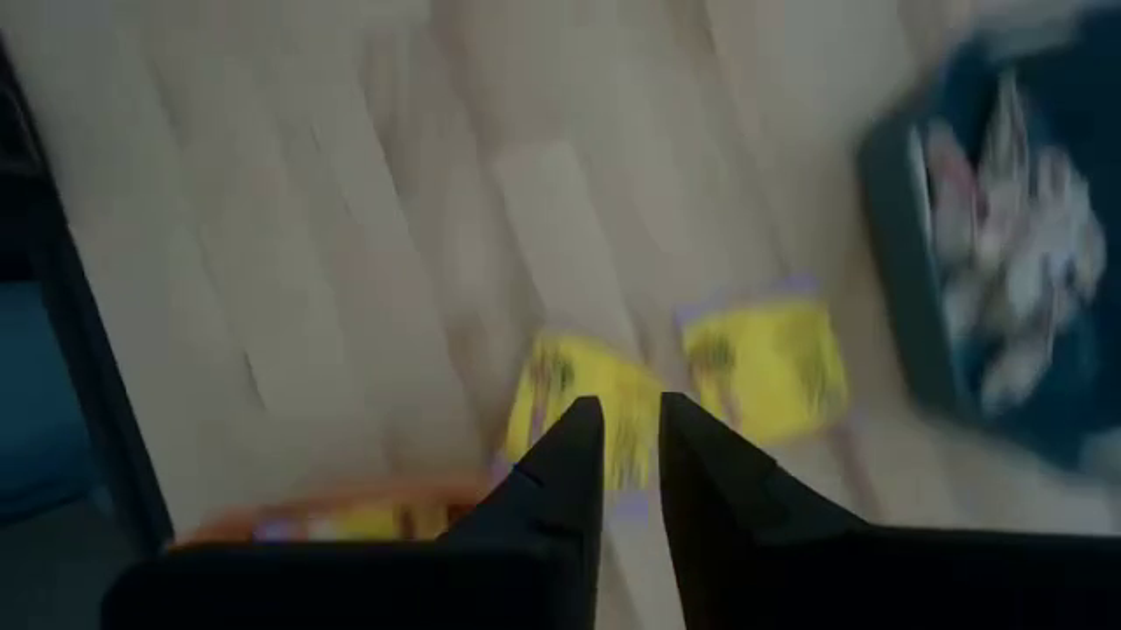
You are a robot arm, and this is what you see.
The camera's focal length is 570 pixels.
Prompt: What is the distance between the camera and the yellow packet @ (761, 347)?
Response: About 29.4 cm.

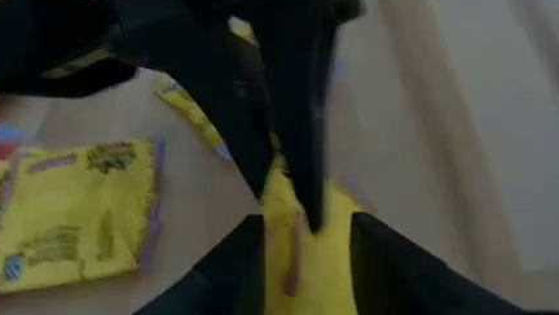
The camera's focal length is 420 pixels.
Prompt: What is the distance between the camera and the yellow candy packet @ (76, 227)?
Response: About 18.4 cm.

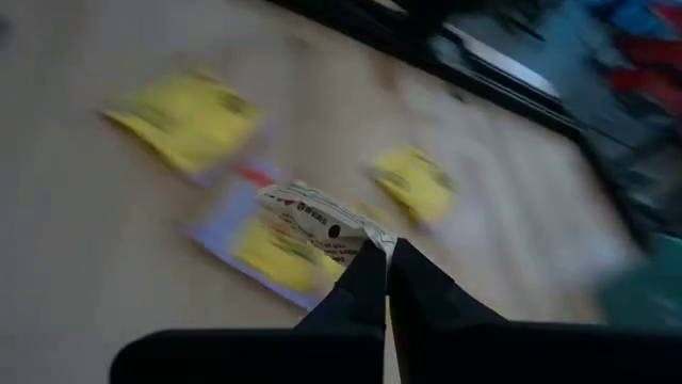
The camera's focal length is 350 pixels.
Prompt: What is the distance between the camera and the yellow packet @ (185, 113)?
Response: About 22.1 cm.

